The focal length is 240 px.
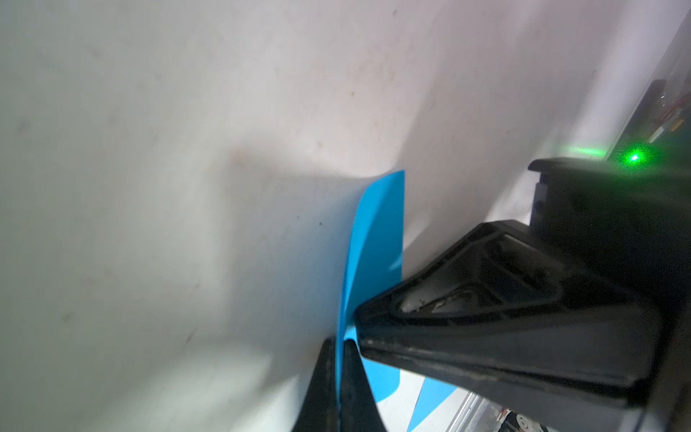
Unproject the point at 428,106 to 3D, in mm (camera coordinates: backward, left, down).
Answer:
(-78, -28, -32)

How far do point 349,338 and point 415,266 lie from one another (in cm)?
4.3

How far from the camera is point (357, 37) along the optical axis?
0.185 ft

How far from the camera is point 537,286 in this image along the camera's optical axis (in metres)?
0.10

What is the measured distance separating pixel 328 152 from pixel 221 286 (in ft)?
0.14

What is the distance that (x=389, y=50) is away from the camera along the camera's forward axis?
0.06 meters

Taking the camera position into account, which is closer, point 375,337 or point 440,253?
point 375,337

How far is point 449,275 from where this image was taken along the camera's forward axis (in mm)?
112

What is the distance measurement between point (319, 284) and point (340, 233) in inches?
0.70

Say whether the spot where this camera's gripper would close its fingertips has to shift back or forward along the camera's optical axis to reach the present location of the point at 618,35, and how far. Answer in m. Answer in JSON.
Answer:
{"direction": "forward", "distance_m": 0.064}

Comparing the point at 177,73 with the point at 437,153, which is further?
the point at 437,153

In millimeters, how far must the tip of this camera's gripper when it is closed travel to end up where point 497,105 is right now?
114

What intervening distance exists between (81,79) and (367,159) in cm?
5.8

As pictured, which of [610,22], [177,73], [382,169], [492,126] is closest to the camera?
[177,73]

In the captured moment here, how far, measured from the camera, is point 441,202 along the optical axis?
10.5 centimetres

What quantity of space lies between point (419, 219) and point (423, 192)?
1.2cm

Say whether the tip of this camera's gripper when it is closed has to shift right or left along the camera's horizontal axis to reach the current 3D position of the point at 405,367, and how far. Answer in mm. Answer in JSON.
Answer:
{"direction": "right", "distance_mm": 24}

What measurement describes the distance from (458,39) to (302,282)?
86 mm

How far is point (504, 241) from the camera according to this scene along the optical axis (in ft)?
0.38

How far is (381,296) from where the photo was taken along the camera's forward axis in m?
0.10

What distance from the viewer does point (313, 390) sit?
6.8 centimetres

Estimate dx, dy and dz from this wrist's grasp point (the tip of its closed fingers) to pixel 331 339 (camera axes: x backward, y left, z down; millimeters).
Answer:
(2, 4, -5)

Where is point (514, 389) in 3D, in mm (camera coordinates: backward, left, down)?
(-83, -59, 57)

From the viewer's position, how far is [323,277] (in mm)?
80

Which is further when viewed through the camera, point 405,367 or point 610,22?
point 610,22

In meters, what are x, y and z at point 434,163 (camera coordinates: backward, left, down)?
(-0.092, -0.035, -0.017)

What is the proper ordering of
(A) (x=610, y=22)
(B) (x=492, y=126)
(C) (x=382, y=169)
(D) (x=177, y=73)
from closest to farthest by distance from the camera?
(D) (x=177, y=73) < (C) (x=382, y=169) < (B) (x=492, y=126) < (A) (x=610, y=22)
